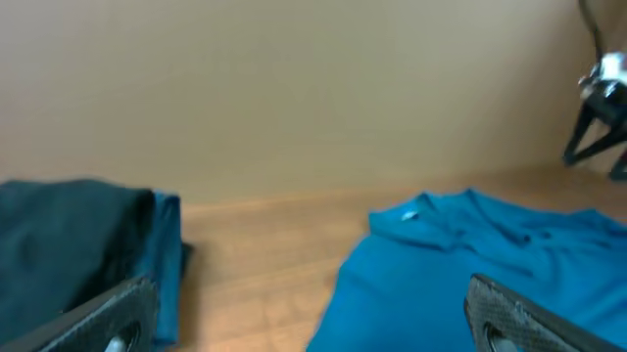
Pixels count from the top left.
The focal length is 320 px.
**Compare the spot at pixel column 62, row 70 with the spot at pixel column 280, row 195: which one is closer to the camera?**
spot at pixel column 62, row 70

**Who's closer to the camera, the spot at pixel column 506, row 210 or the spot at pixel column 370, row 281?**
spot at pixel column 370, row 281

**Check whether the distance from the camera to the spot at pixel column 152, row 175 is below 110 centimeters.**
yes

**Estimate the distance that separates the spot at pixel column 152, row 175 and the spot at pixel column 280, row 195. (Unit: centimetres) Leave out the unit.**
24.1

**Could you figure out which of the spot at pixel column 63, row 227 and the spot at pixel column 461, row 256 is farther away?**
spot at pixel column 461, row 256

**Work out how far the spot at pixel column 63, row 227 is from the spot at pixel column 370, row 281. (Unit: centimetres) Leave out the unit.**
34.8

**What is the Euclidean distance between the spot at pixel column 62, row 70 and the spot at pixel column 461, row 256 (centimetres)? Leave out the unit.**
65.0

